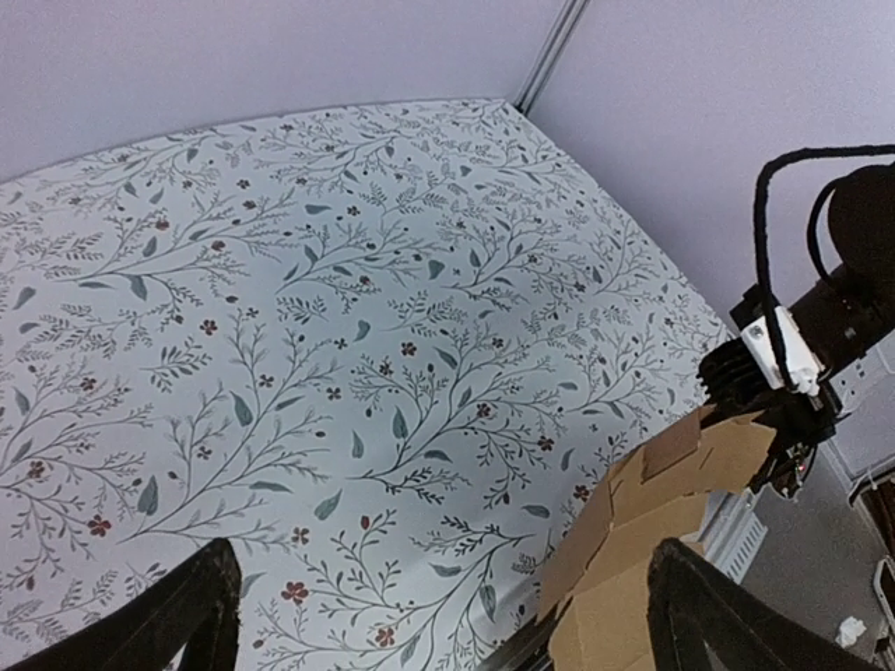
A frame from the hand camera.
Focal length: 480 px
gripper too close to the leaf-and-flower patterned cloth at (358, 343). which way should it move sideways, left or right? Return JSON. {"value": "right"}
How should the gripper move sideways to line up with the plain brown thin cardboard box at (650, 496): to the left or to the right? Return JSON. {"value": "right"}
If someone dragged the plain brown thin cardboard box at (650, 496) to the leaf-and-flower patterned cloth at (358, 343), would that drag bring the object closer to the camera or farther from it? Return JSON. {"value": "farther"}
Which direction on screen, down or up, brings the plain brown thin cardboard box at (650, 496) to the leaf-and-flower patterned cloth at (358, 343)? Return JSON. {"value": "up"}
